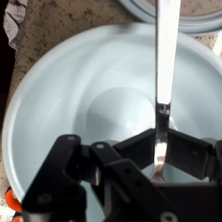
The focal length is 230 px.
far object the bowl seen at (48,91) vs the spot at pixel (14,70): the spot at pixel (14,70)
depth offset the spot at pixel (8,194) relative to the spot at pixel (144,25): 0.103 m
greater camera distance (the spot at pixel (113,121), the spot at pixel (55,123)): the spot at pixel (113,121)
